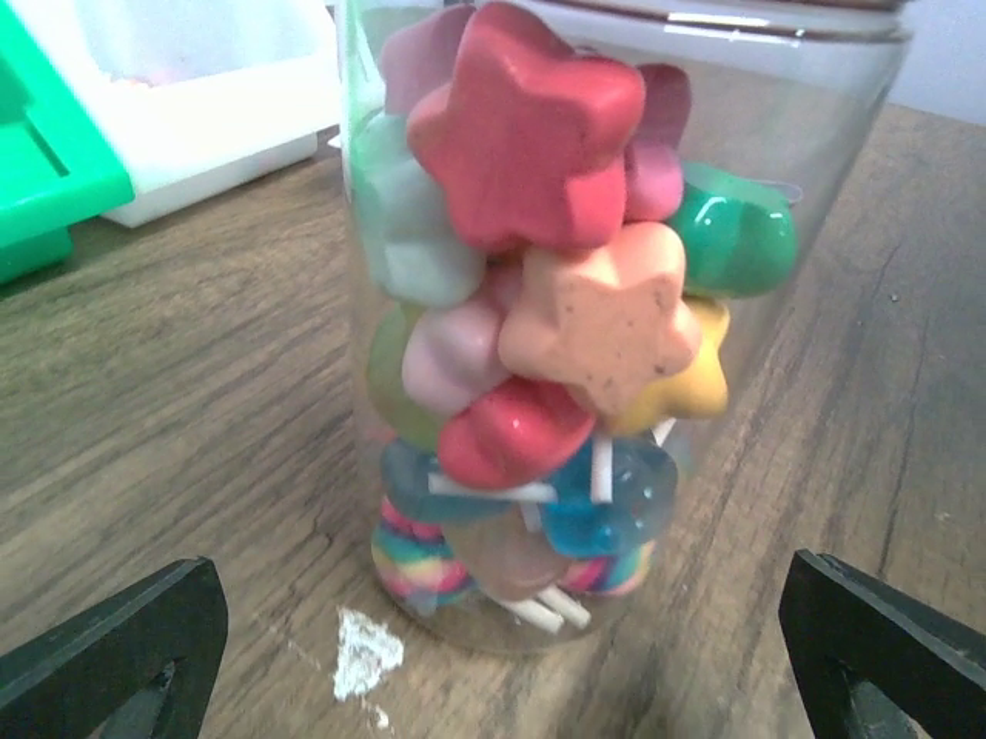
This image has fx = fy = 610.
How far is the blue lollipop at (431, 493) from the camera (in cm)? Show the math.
Real span: about 1.7 cm
Edges: (381, 462), (474, 519)
Span in the image = sqrt((474 - 381)^2 + (519 - 462)^2) = 109 px
Depth = focal length * real span / span in the image = 610 * 1.7 / 109 = 9.5 cm
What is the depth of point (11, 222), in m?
0.152
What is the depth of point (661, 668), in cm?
11.3
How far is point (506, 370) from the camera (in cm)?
7.2
